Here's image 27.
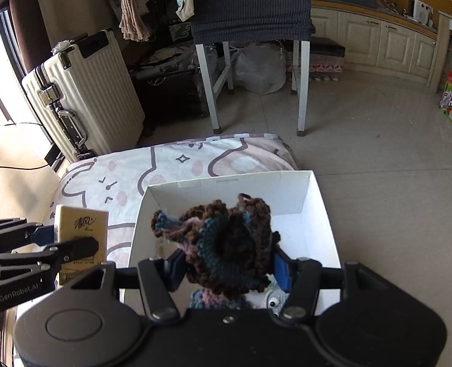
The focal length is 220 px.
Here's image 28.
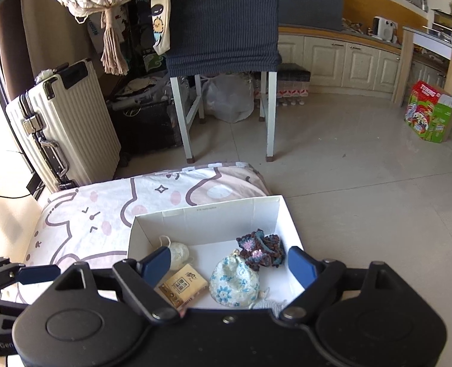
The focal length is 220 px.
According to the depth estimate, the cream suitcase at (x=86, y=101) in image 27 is 52.2 centimeters from the camera.
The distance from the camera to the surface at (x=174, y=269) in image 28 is 37.8 centimeters.
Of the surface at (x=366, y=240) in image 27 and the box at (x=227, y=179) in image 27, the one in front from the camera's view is the box at (x=227, y=179) in image 27.
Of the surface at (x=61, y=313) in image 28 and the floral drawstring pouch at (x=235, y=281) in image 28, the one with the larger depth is the floral drawstring pouch at (x=235, y=281) in image 28.
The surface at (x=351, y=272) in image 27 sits 7.2 centimeters from the camera.
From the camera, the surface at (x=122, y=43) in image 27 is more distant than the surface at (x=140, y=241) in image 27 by 73.1 centimeters.
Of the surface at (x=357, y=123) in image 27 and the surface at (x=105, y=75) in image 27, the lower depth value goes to the surface at (x=105, y=75) in image 27.
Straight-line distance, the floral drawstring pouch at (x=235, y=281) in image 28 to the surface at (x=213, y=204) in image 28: 13.9 centimeters.
